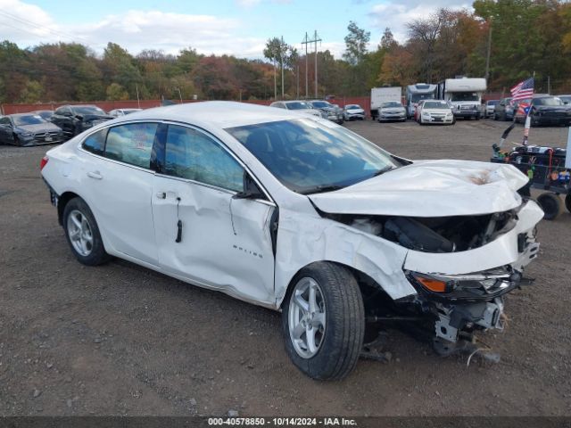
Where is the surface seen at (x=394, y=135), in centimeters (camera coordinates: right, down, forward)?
(486, -347, 2155)

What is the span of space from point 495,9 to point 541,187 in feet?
207

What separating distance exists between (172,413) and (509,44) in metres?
60.9

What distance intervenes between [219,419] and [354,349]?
866mm

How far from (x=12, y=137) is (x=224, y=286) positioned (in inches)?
773

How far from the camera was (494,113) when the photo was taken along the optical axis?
3022cm

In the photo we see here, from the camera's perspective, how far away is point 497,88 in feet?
189

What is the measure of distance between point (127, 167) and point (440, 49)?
69.3 meters

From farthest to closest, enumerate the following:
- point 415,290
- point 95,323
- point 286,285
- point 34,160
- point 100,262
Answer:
point 34,160, point 100,262, point 95,323, point 286,285, point 415,290

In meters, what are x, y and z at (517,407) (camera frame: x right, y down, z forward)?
(1.32, 1.10, 2.75)

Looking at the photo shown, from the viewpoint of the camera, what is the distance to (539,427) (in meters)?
2.59

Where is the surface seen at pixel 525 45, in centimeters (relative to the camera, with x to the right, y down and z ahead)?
(2608, -1831, 5272)

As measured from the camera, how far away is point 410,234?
287 cm

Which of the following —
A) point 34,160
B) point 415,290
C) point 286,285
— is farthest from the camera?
point 34,160

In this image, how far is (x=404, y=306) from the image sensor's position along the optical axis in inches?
119

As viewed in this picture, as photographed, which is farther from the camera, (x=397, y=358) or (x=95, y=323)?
(x=95, y=323)

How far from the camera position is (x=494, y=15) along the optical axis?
60.2 m

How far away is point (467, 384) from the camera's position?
117 inches

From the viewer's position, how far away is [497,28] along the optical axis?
58688mm

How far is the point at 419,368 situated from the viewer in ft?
10.3

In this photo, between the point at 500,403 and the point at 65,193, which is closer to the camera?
the point at 500,403

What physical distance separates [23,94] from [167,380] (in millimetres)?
78616
